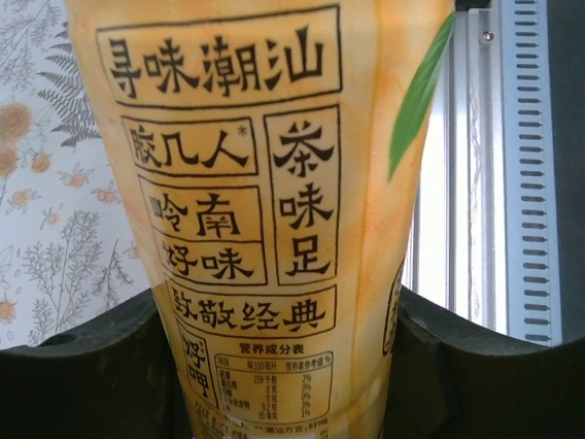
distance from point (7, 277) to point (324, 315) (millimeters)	394
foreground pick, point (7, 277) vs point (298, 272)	point (298, 272)
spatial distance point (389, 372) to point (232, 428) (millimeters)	38
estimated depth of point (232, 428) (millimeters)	84
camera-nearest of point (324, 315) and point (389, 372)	point (324, 315)
